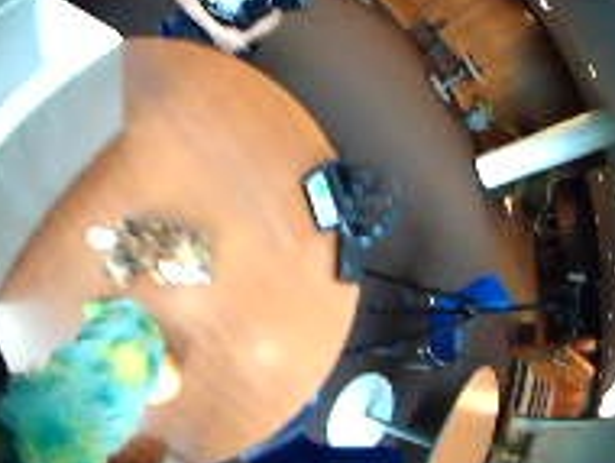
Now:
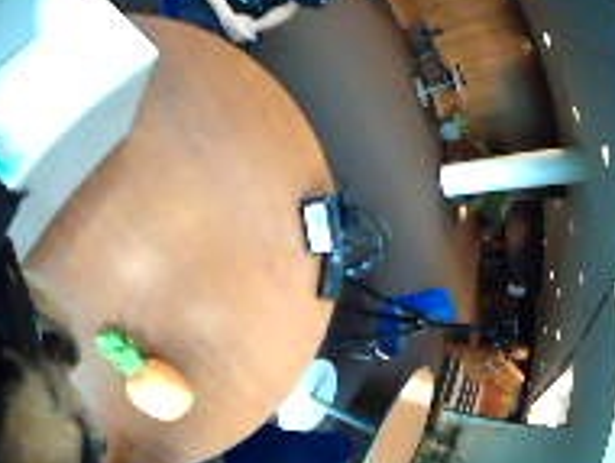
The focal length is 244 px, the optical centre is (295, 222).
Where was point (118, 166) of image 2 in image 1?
[120, 161]
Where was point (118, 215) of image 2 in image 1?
[118, 200]
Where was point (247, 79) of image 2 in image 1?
[235, 75]
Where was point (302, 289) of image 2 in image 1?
[318, 273]
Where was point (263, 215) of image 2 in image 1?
[263, 195]
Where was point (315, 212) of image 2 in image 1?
[316, 183]
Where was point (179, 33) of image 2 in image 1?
[166, 46]
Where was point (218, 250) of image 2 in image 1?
[216, 230]
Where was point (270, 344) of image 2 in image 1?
[283, 335]
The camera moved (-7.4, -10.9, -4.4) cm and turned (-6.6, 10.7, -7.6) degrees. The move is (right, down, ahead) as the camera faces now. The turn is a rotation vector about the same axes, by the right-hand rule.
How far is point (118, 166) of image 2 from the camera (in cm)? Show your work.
Match in image 1: (120, 161)
Lens distortion: too large to triangulate
Depth by eye ≈ 34.8 cm
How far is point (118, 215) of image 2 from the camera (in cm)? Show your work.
Match in image 1: (118, 200)
Lens distortion: too large to triangulate
Depth by eye ≈ 33.5 cm
